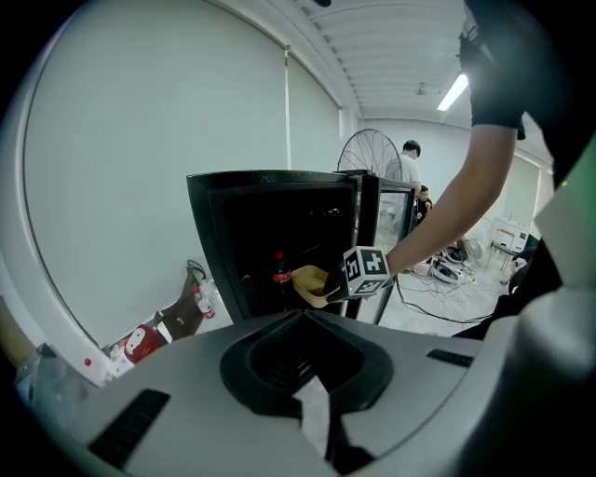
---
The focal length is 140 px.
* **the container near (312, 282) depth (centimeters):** 50.8
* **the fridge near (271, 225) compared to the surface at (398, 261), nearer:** surface at (398, 261)
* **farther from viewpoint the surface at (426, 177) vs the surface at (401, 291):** surface at (426, 177)
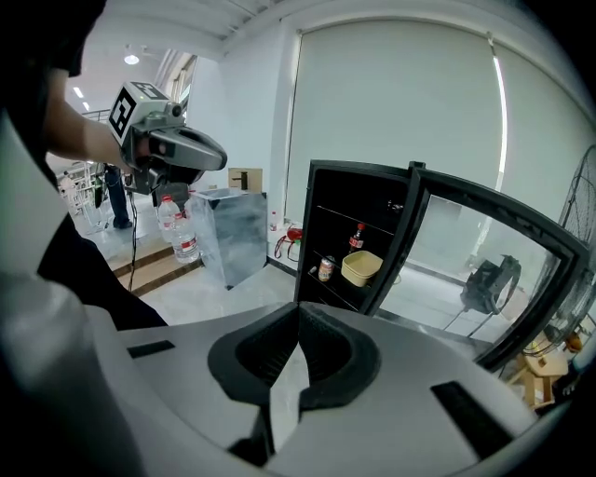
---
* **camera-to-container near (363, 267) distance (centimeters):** 52.5
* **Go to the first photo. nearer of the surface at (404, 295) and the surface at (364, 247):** surface at (364, 247)
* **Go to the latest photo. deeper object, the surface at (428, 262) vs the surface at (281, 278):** surface at (281, 278)
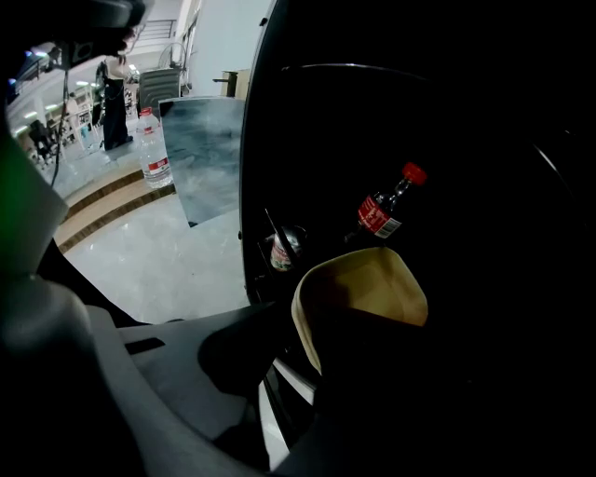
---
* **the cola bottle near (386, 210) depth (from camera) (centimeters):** 15.2
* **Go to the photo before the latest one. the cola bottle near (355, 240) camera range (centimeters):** 56.5
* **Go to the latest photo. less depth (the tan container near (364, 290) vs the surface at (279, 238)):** tan container near (364, 290)
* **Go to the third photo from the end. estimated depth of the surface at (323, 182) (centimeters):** 27.3
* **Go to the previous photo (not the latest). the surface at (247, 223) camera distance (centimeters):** 118.5
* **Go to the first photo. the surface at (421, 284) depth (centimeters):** 130.3
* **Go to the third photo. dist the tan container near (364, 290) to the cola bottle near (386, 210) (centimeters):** 10.5
